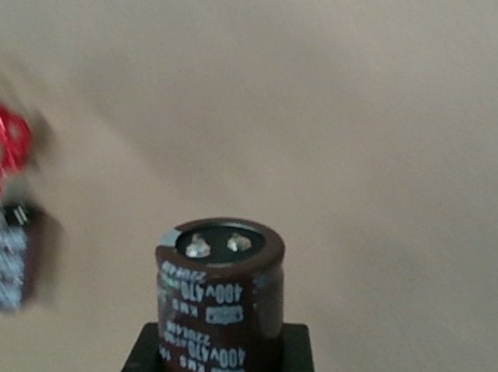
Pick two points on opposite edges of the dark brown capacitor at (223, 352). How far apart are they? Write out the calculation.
Actual size ≈ 2.9 cm
Opposite edges: (159, 352), (280, 352)
Size in pixels = 280 - 159 = 121 px
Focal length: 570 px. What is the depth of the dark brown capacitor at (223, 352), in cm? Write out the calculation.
Distance = focal length × actual size / size in pixels = 570 × 2.9 / 121 = 13.7 cm
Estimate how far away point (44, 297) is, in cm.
29.5
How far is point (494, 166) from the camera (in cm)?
21.3
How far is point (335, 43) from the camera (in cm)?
21.5
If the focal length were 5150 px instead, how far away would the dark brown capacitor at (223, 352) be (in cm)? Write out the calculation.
Distance = focal length × actual size / size in pixels = 5150 × 2.9 / 121 = 123.4 cm
